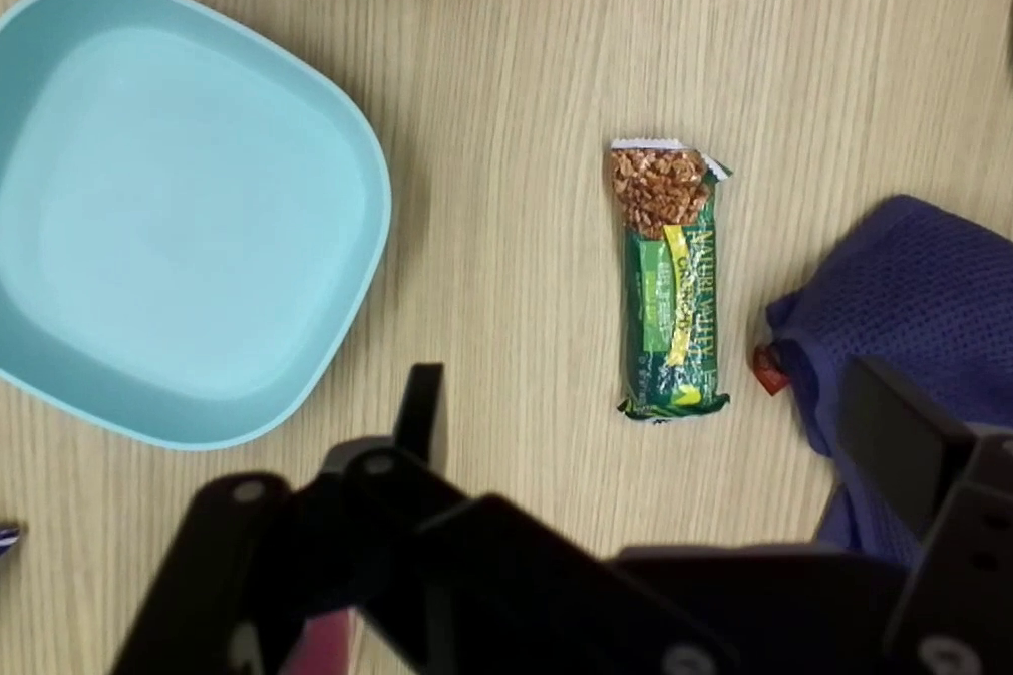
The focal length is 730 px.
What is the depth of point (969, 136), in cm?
36.0
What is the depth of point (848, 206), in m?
0.36
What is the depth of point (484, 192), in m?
0.35
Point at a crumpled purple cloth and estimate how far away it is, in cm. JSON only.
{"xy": [971, 314], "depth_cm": 31.2}
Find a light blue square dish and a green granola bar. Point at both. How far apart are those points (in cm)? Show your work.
Light blue square dish: at (169, 214), depth ~ 34.4 cm
Green granola bar: at (670, 294), depth ~ 34.2 cm
Offset in the image plane ~ 23.8 cm
Depth offset = 34.4 - 34.2 = 0.2 cm
Distance = sqrt(offset in the image plane**2 + depth offset**2) = sqrt(23.8**2 + 0.2**2) = 23.8 cm
